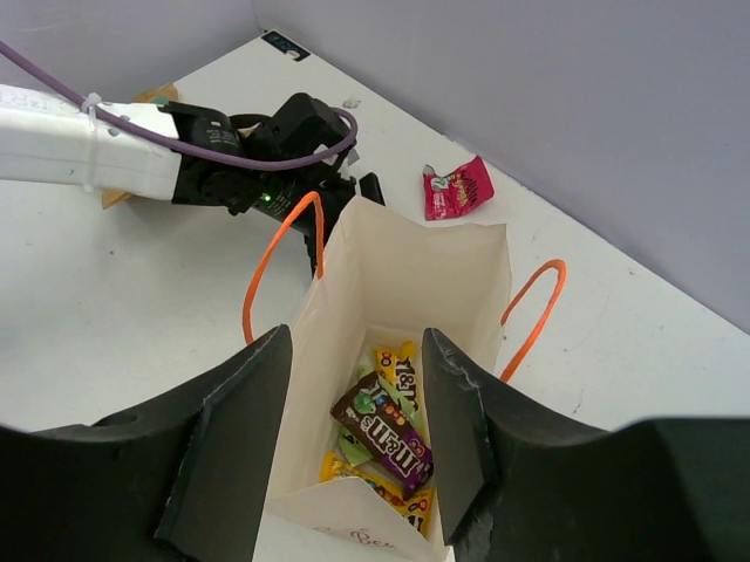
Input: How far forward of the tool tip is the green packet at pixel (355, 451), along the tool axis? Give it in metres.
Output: Approximately 0.085 m
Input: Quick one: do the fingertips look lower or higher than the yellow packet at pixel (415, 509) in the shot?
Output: Higher
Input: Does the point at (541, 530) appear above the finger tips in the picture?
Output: No
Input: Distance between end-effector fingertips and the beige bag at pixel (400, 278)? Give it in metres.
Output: Approximately 0.247 m
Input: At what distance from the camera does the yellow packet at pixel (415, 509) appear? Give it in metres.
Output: Approximately 0.447 m
